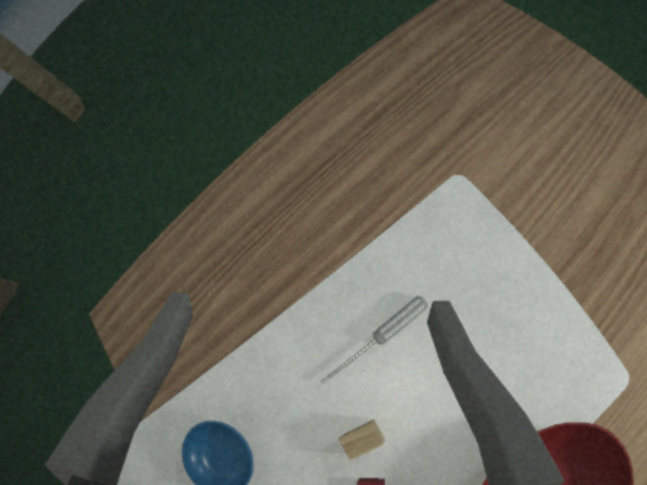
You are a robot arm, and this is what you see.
Q1. Fingertips to the block @ [362, 439]: how far (inches)? Number only.
A1. 10.4

Q2. Fingertips to the bowl @ [217, 459]: how far (inches)? Number only.
A2. 14.5

Q3. Fingertips to the screwdriver: how far (inches)? Number only.
A3. 10.0

Q4. Fingertips to point [421, 203]: how far (inches)? Number only.
A4. 12.7

Q5. Fingertips to point [592, 432]: how far (inches)? Number only.
A5. 13.7

